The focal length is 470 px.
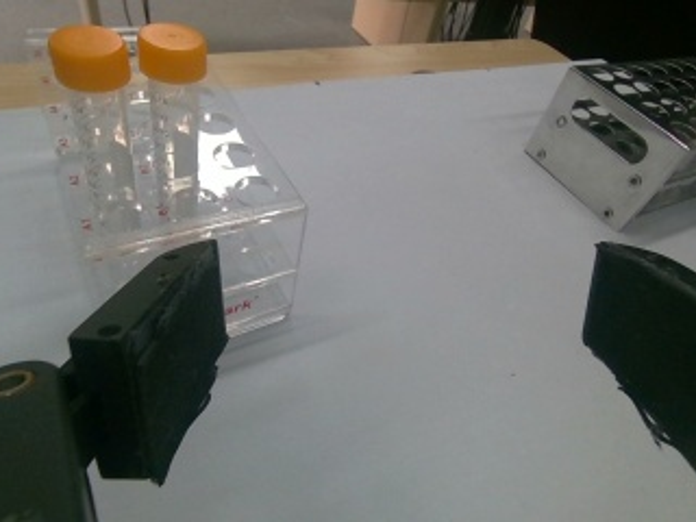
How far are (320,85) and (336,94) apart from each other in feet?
0.053

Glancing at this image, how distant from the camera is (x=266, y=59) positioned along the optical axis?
17.96 inches

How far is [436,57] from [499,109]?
147 mm

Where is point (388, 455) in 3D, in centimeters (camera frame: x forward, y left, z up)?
(19.6, -1.7, -8.1)

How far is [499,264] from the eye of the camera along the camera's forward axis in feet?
0.947

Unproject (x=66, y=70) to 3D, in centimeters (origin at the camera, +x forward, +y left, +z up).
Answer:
(13.5, 8.0, 5.4)

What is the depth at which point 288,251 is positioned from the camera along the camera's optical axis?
0.198m

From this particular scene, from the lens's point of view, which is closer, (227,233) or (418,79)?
(227,233)

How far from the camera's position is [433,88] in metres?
0.433

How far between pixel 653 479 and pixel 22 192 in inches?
13.61

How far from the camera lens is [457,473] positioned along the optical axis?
0.644 feet

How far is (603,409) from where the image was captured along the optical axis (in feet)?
0.757

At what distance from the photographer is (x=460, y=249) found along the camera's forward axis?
0.954 feet

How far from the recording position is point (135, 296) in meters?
0.075

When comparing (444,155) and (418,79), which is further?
(418,79)

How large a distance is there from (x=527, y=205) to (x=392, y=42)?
192.6cm

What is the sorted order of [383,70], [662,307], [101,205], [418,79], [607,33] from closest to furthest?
[662,307], [101,205], [418,79], [383,70], [607,33]

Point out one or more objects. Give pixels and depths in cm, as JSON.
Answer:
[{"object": "metal rack", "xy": [660, 131], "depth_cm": 29.2}]
